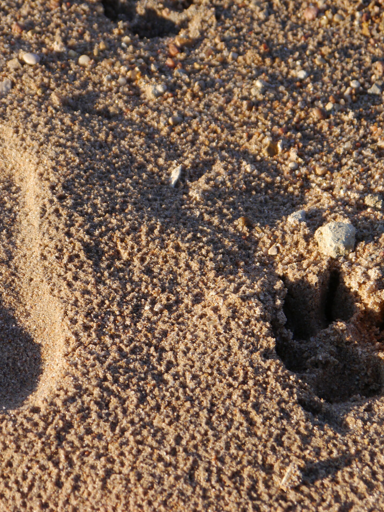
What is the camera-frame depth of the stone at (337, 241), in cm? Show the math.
Opposite edges: (315, 238), (355, 238)
Real size across the line of sight ≈ 2.3 cm
Size in pixels = 355 - 315 = 40 px
Focal length ≈ 1660 px
Depth = focal length · real size / size in pixels = 1660 · 2.3 / 40 = 95.4 cm
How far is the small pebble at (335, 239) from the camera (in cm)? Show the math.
Opposite edges: (314, 236), (355, 236)
Real size across the line of sight ≈ 2.3 cm
Size in pixels = 355 - 314 = 41 px
Depth = focal length · real size / size in pixels = 1660 · 2.3 / 41 = 93.1 cm
